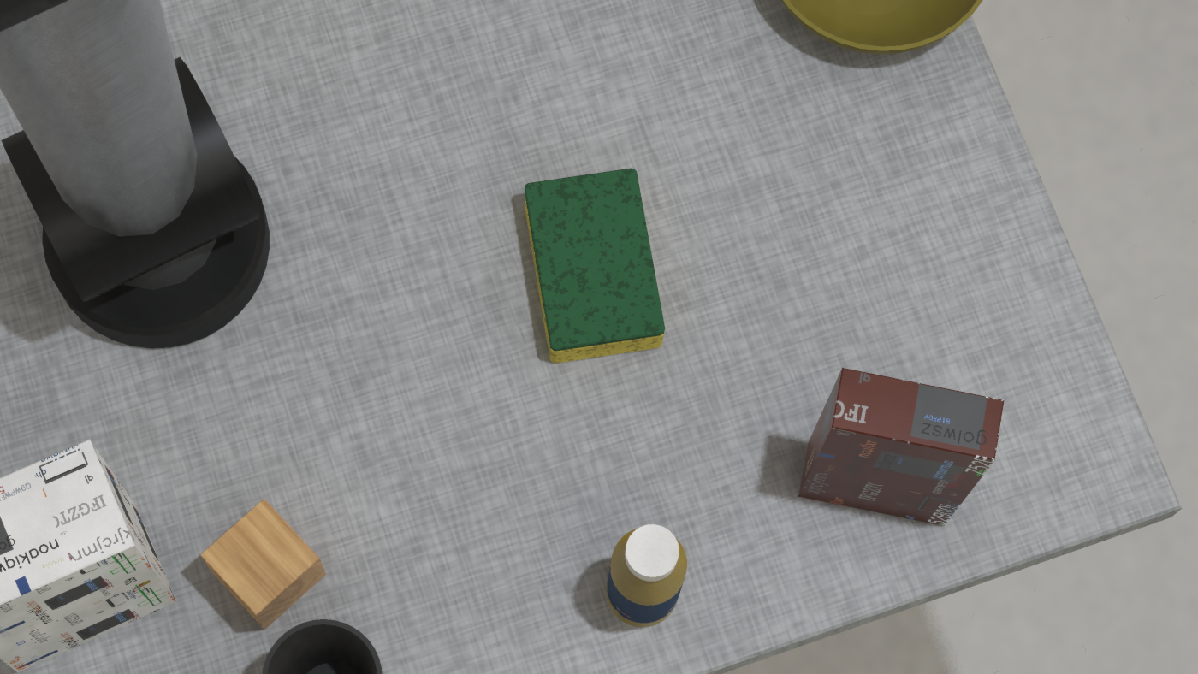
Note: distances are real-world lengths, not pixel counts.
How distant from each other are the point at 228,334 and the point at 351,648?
22.6cm

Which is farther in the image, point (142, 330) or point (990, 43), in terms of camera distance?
point (990, 43)

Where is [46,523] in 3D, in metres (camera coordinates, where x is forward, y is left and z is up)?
(1.305, 0.298, -0.101)

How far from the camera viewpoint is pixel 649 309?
1.49 m

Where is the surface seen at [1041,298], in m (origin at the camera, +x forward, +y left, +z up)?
(1.534, -0.281, 0.025)

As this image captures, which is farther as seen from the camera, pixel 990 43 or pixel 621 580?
pixel 990 43

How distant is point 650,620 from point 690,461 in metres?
0.11

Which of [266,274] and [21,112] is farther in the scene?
[266,274]

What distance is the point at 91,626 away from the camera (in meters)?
1.42

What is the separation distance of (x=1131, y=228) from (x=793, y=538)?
1.07 m

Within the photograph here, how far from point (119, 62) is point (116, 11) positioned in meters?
0.07

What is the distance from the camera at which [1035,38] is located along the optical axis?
250.1 centimetres

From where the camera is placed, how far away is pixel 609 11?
5.192 feet

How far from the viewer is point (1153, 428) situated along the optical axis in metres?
2.38

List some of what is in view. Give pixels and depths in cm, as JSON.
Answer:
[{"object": "bottle", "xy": [646, 576], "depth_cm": 135.1}, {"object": "block", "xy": [263, 564], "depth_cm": 142.0}]

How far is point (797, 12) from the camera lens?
5.020ft

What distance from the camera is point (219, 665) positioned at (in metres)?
1.45

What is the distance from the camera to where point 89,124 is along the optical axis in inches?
42.83
